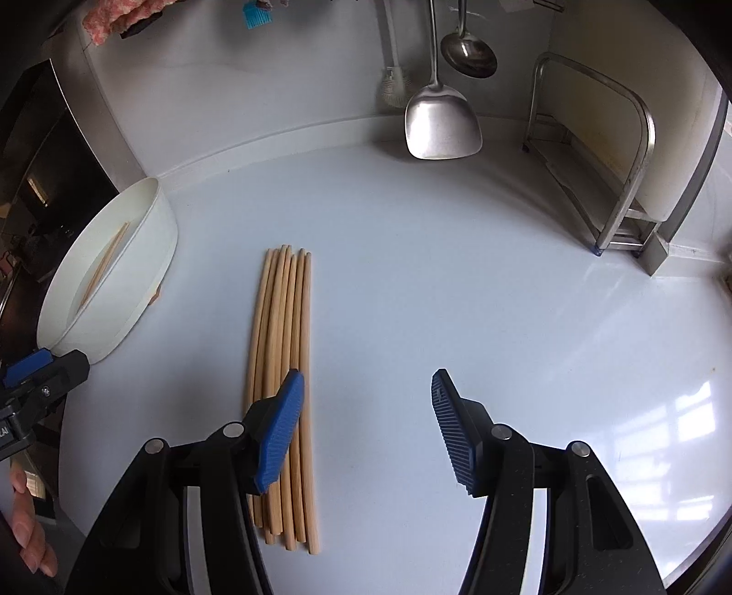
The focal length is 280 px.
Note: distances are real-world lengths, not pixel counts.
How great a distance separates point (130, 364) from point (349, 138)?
0.40 metres

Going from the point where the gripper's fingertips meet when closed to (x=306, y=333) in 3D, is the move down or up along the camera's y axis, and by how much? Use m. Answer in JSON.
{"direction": "up", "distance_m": 0.021}

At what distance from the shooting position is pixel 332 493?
14.7 cm

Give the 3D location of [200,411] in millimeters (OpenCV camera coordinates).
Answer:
(-131, 79, 184)

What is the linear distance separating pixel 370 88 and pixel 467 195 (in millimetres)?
208

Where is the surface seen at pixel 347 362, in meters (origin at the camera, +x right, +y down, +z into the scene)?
(-0.013, 0.035, 0.193)

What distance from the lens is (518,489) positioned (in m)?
0.05

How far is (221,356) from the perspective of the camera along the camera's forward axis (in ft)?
0.68

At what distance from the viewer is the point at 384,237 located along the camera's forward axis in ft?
0.82

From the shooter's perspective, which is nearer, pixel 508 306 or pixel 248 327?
pixel 508 306

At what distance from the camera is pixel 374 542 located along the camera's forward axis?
12.7 centimetres

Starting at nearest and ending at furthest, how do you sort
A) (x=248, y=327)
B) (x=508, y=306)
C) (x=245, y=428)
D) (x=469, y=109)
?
(x=245, y=428)
(x=508, y=306)
(x=248, y=327)
(x=469, y=109)

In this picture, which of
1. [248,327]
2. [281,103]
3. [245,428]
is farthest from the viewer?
[281,103]

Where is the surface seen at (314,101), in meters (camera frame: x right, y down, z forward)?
(-0.074, -0.295, 0.311)

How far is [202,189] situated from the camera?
0.37 meters

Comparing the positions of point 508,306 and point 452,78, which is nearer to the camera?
point 508,306

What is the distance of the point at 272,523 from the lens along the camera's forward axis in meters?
0.13

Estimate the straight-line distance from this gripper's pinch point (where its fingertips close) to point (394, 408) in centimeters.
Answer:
5.2

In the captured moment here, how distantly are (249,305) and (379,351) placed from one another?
0.396ft

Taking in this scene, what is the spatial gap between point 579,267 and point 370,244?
0.20 m

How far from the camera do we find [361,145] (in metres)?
0.35

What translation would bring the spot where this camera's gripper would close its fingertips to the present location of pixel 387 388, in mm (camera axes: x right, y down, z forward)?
(12, 14, 50)

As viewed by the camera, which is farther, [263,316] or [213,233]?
[213,233]

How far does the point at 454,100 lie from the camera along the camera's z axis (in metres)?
0.24

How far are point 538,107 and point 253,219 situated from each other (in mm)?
408

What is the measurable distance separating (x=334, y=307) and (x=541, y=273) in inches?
7.02

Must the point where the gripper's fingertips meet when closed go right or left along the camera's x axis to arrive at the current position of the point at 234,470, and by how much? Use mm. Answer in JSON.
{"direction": "left", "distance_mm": 36}
